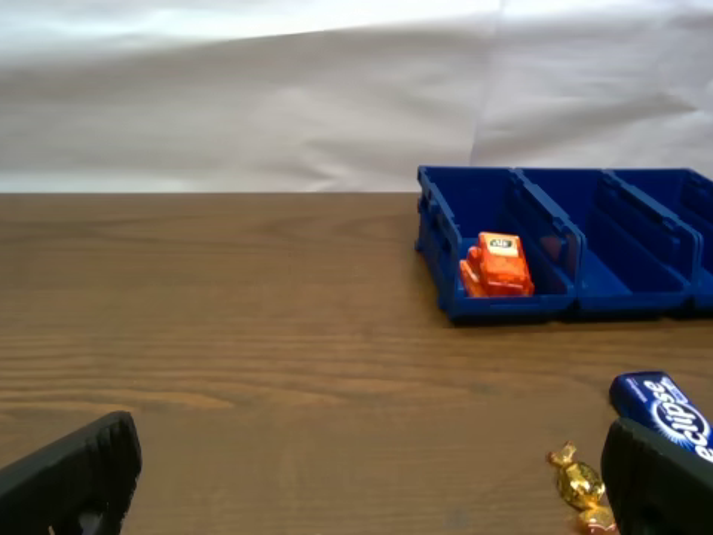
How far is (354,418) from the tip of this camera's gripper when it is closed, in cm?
22.8

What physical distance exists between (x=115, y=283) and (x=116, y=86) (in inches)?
9.60

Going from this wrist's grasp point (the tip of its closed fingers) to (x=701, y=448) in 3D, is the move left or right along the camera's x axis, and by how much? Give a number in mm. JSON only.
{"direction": "right", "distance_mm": 195}

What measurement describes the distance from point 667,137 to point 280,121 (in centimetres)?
49.4

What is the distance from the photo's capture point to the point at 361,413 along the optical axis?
319 mm

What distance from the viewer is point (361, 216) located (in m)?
0.573

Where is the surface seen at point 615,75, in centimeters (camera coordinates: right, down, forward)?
(30.6, -22.7, 56.2)

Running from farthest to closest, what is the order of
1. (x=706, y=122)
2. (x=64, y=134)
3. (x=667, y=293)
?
(x=706, y=122) > (x=64, y=134) > (x=667, y=293)

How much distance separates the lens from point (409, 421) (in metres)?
0.314

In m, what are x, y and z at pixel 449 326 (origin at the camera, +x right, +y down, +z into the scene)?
(0.077, 0.049, 0.400)

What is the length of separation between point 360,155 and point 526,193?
0.742 ft

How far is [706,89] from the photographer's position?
583 mm

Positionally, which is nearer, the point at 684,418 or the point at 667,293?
the point at 684,418

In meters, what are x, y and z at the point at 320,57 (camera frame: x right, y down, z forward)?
(-0.040, -0.231, 0.529)

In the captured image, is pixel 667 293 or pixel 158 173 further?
pixel 158 173

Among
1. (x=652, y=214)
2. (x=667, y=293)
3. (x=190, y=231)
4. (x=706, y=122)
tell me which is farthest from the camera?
(x=706, y=122)

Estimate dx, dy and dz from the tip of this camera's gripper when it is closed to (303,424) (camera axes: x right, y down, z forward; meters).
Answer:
(-0.035, 0.065, 0.213)

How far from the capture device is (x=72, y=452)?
0.080 metres

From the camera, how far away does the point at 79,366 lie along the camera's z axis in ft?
1.136

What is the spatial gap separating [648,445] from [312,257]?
41.9 cm

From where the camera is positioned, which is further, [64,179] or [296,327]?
[64,179]

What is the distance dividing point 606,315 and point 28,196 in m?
0.648

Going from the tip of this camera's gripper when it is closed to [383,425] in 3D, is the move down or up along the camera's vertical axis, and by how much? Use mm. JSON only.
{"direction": "down", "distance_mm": 66}

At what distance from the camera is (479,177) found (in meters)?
0.483

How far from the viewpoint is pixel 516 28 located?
52.5cm

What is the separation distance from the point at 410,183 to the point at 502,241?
23.1 centimetres

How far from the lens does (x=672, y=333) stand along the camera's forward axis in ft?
1.305
